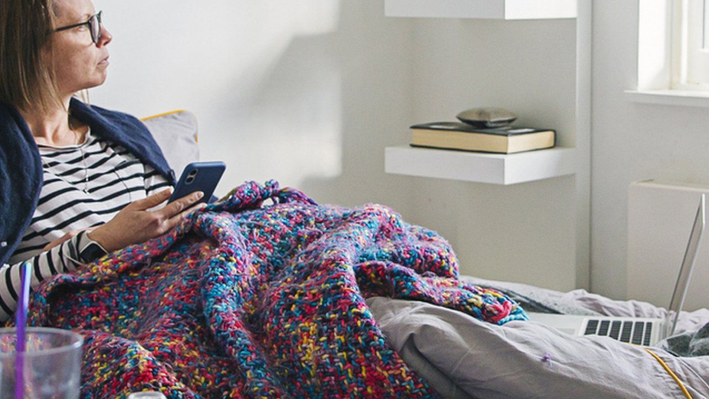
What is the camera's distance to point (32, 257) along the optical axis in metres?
2.01

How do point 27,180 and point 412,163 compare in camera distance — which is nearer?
point 27,180

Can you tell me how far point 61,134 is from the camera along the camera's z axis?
7.39ft

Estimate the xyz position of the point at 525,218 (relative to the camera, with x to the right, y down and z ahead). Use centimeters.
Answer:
(45, 5, 294)

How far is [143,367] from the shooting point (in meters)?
1.39

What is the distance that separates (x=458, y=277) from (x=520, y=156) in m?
1.00

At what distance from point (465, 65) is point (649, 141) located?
0.58 metres

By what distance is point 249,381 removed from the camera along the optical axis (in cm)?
142

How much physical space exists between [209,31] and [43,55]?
1.89 feet

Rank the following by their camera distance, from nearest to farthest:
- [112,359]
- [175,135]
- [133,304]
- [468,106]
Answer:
[112,359] → [133,304] → [175,135] → [468,106]

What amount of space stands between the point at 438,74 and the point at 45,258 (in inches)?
59.0

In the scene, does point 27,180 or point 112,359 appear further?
point 27,180

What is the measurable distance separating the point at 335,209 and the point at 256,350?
1.46 feet

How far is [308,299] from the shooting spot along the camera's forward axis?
1.47 m

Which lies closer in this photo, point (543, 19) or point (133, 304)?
point (133, 304)

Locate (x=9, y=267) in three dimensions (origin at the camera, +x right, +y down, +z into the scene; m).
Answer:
(-0.59, 0.12, 1.99)

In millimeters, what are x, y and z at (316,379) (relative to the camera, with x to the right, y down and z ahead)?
(-48, 226, 1416)

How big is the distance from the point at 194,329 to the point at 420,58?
69.7 inches

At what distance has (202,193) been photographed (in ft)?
6.53

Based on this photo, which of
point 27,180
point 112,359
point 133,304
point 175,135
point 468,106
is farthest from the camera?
point 468,106

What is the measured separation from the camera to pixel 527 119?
290 centimetres

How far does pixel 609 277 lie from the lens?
282 cm

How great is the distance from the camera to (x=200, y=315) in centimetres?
158
